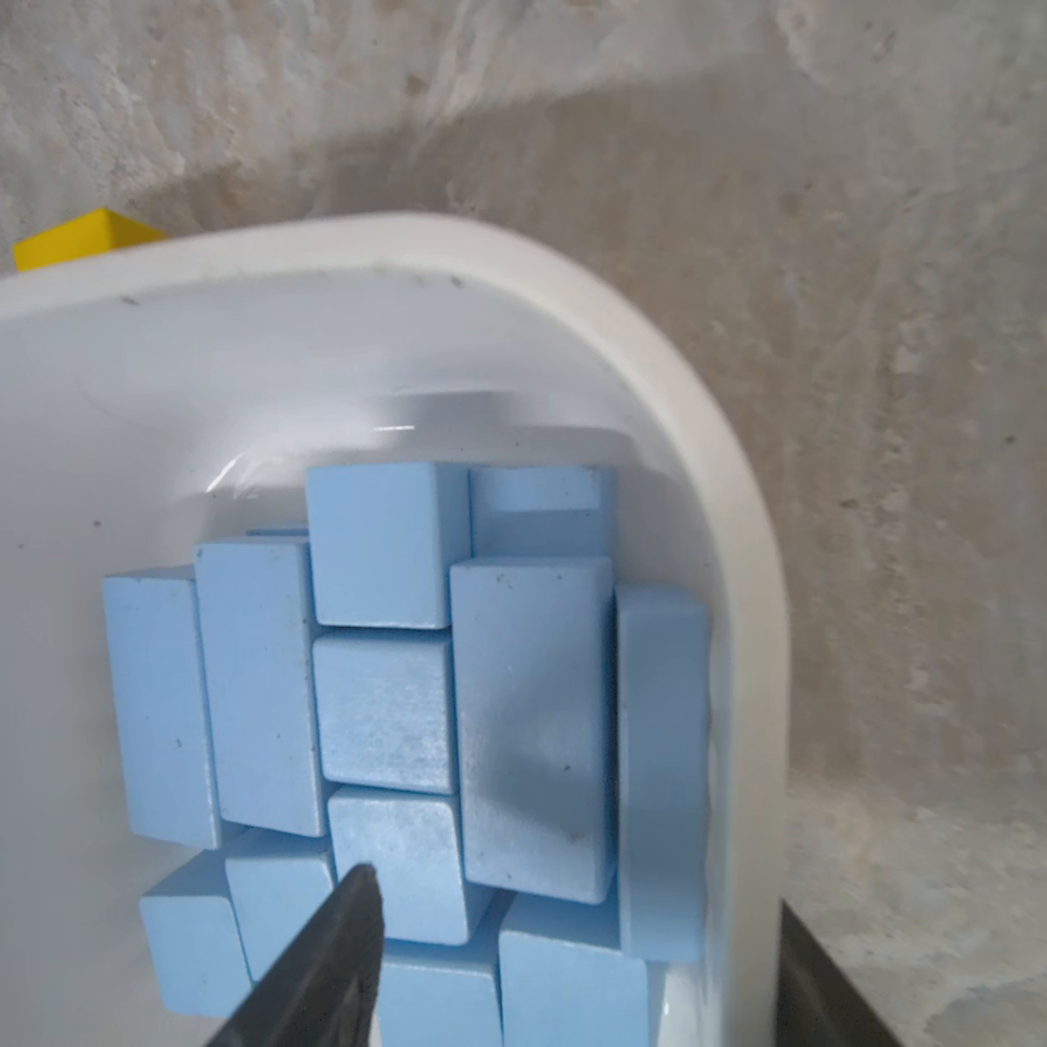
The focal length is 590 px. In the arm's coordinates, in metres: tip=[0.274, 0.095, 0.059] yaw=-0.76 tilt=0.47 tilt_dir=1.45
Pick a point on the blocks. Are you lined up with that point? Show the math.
Blocks: pixel (388, 652)
Where the gripper would land: (571, 850)
Gap right in the picture ≈ -0.037 m
Gap up in the picture ≈ 0.031 m
Picture right, in the arm's axes = (cos(yaw), sin(yaw)) = (cos(-0.76), sin(-0.76)) = (0.725, -0.689)
Picture up, in the arm's axes = (-sin(yaw), cos(yaw)) = (0.689, 0.725)
Move = gap right × picture right + gap up × picture up = -0.037 × (0.725, -0.689) + 0.031 × (0.689, 0.725) = (-0.005, 0.048) m
New position = tip + move = (0.274, 0.095) + (-0.005, 0.048) = (0.269, 0.143) m
Distance to move = √((-0.005)² + 0.048²) = 0.048 m
Lined up (within 0.02 m)? 0.048 ≥ 0.02, so no
